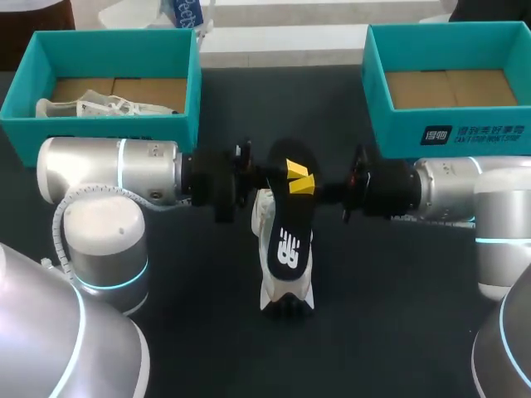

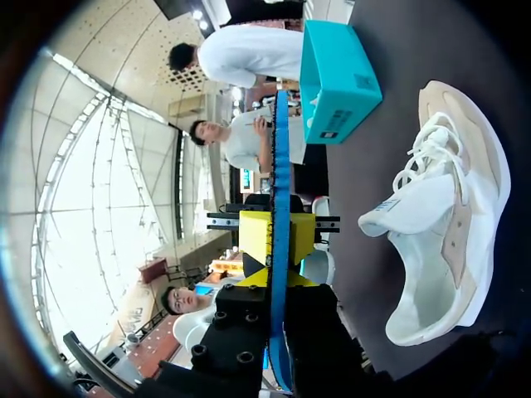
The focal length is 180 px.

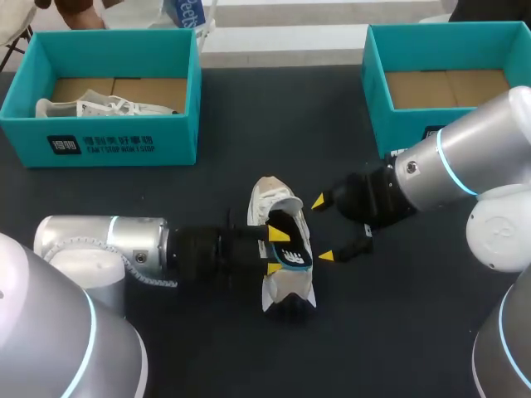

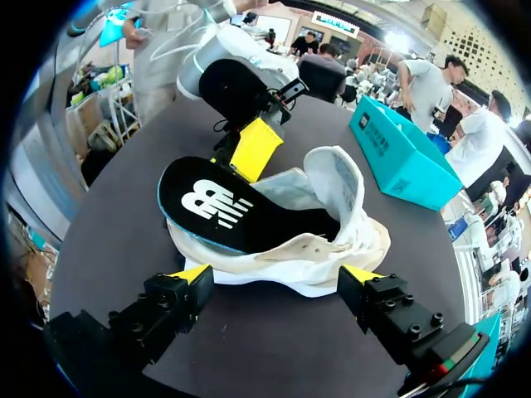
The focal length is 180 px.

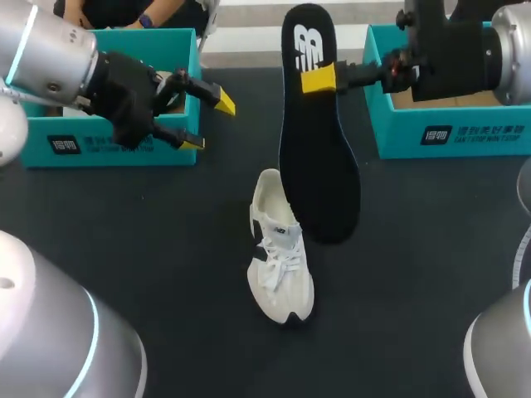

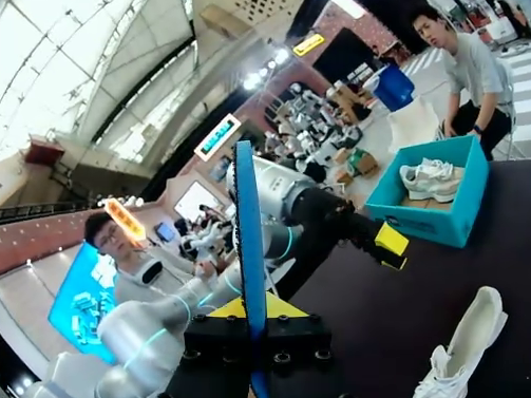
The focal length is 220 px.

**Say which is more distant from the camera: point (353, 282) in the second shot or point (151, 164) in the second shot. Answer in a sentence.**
That would be point (151, 164) in the second shot.

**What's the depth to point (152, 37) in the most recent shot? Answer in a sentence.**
I'd estimate 12.6 ft.

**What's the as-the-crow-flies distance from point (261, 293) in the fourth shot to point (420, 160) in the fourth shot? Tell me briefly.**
Estimated: 1.3 ft.

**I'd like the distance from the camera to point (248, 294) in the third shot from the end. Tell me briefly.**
Roughly 0.6 ft.

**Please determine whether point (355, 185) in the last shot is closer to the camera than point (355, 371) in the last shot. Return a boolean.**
false

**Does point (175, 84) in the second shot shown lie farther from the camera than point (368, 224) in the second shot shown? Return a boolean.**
true

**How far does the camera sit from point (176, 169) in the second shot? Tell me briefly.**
About 19.1 ft from the camera.

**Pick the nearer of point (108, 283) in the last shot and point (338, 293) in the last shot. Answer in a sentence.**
The closer one is point (338, 293) in the last shot.

